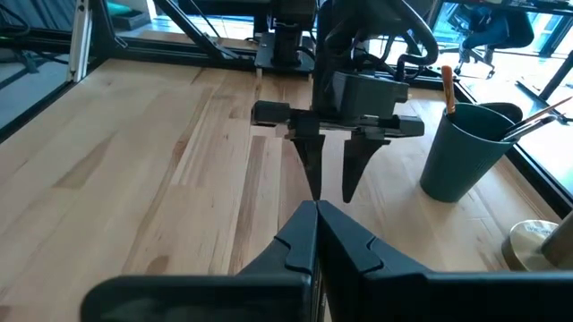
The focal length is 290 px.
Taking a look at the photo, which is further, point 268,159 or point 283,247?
point 268,159

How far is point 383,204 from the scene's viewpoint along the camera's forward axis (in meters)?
0.358

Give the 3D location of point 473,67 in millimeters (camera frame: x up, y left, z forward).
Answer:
(1013, -1955, 3113)

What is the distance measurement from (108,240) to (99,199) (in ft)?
0.193

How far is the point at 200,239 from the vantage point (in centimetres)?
29.5

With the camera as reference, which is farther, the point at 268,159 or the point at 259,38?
the point at 259,38

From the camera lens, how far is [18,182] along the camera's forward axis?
0.324 m

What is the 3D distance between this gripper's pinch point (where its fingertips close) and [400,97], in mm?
174

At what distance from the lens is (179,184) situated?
34.7cm

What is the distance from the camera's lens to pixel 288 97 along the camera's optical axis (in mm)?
538

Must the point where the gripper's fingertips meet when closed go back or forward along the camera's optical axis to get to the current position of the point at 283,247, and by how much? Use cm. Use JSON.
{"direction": "back", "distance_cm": 4.1}

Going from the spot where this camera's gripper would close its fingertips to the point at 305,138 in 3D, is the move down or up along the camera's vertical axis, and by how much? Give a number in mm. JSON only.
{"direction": "up", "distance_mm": 41}

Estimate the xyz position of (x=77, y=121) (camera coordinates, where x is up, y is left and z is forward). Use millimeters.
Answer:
(58, 314, 418)

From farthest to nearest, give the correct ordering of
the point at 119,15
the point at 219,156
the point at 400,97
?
the point at 119,15, the point at 219,156, the point at 400,97

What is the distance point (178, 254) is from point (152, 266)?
24 mm

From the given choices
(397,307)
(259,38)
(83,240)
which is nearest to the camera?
(397,307)

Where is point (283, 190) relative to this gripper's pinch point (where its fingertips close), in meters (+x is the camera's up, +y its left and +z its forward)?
(-0.018, 0.022, 0.249)

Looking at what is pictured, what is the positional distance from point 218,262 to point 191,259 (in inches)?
1.05

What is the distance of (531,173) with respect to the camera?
420 millimetres

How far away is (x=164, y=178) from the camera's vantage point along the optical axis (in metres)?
0.352

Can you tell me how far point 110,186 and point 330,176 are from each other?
0.879 feet

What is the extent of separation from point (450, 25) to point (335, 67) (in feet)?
11.317

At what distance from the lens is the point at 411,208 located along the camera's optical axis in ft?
1.174

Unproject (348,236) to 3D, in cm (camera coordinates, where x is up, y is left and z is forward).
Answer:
(-1.9, -1.4, 7.3)

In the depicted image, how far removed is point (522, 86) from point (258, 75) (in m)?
3.382

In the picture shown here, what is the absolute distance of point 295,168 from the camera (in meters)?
0.392

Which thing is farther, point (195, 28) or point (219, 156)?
point (195, 28)
